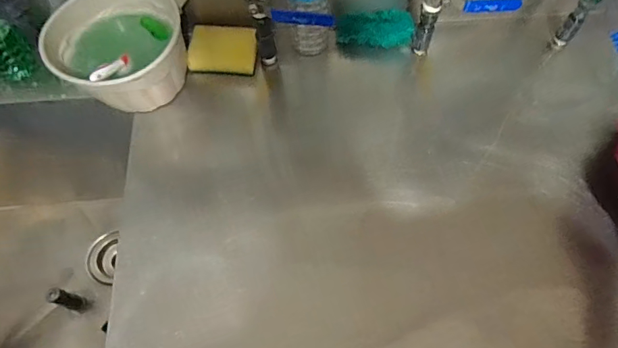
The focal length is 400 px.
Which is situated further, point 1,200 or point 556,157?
point 1,200

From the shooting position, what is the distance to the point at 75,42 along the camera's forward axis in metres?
0.59

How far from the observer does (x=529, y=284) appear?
494 millimetres

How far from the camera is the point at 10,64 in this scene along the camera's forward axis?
0.63m

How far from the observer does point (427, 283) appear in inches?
19.43

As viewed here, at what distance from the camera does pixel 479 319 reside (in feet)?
1.55

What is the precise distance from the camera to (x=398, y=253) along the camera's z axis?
0.51 meters

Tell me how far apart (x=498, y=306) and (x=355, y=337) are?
18.2 centimetres

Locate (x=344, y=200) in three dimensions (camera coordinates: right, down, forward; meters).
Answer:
(0.050, 0.036, 0.548)

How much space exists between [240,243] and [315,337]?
0.15 m

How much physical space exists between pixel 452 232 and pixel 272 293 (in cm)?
24.9

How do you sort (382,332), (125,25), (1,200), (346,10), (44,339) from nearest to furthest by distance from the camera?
1. (382,332)
2. (125,25)
3. (346,10)
4. (44,339)
5. (1,200)

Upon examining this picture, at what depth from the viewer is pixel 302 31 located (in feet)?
2.09

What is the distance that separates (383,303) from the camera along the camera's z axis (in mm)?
493

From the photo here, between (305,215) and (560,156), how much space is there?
38.1 cm

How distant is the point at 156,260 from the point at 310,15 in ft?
1.19

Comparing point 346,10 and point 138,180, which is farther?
point 346,10

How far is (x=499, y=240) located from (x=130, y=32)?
596mm

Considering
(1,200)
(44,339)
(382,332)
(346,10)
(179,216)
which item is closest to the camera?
(382,332)

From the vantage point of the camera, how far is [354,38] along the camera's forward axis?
66.3cm

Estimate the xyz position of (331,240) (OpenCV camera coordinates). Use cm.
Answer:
(3.2, 8.7, 52.8)

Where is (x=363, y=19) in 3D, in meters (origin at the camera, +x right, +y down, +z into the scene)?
(0.092, -0.254, 0.670)

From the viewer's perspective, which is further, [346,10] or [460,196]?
[346,10]
